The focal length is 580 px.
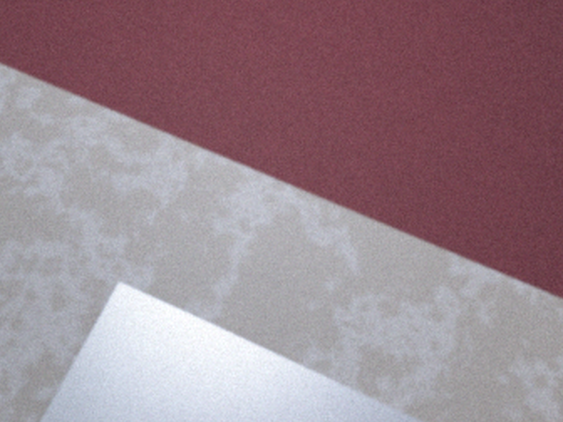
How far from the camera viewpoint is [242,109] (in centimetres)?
145.4

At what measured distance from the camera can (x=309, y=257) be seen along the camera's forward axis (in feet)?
1.227

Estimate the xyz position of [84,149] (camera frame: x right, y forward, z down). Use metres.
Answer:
(-0.131, 0.374, -0.041)

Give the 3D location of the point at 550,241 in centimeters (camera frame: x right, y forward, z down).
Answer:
(64.7, 146.3, 7.2)

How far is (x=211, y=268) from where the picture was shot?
356 millimetres

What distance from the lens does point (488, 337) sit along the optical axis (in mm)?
375

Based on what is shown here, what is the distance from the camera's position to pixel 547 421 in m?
0.358

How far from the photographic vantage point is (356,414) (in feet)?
1.095

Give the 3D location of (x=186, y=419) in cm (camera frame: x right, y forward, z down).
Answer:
(-5.1, 31.2, 11.1)

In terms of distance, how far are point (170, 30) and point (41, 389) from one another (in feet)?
4.486

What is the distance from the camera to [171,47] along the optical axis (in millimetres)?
1501

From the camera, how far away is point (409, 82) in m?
1.619

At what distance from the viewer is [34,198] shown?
351 mm
